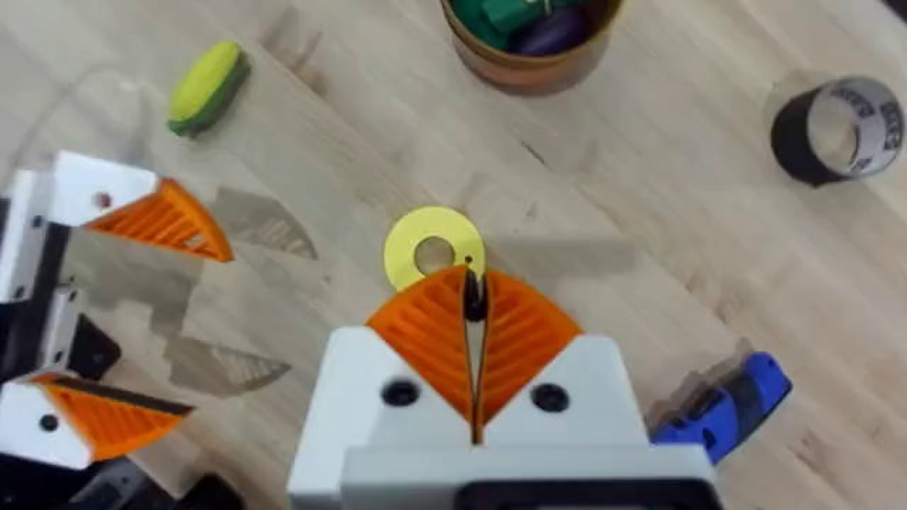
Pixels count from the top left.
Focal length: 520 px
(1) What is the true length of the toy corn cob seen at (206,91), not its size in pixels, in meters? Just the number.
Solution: 0.091
